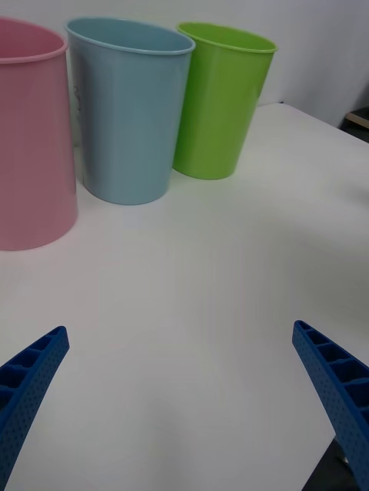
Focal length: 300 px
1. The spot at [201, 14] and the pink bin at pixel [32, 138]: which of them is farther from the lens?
The spot at [201, 14]
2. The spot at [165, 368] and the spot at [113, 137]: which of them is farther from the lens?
The spot at [113, 137]
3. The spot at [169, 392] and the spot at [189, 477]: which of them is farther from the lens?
The spot at [169, 392]
